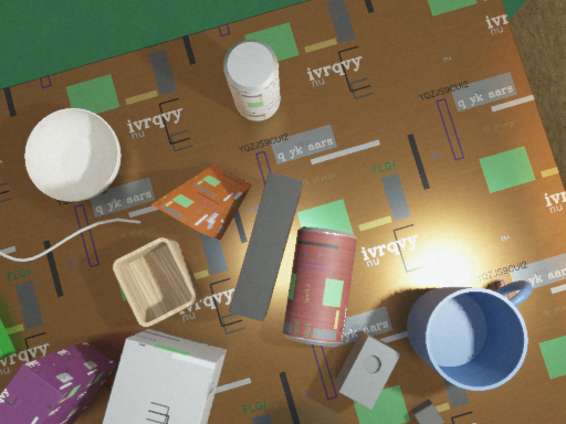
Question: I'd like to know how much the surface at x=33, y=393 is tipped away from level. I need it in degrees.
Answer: 0 degrees

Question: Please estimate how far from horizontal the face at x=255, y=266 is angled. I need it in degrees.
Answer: 0 degrees

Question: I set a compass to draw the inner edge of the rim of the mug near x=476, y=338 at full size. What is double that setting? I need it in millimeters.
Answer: 91 mm

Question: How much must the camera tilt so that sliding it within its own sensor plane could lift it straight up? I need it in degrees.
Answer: 85 degrees

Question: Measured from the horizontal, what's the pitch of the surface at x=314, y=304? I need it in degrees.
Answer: 8 degrees

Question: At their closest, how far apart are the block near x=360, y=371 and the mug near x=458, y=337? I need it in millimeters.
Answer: 19 mm

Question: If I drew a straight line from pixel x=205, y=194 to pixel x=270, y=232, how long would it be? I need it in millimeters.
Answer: 79 mm

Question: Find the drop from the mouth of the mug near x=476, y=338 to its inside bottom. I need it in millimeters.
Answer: 112 mm

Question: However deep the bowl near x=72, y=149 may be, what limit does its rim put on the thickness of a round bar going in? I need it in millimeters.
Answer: 101 mm

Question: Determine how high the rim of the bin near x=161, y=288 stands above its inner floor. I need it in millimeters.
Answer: 49 mm

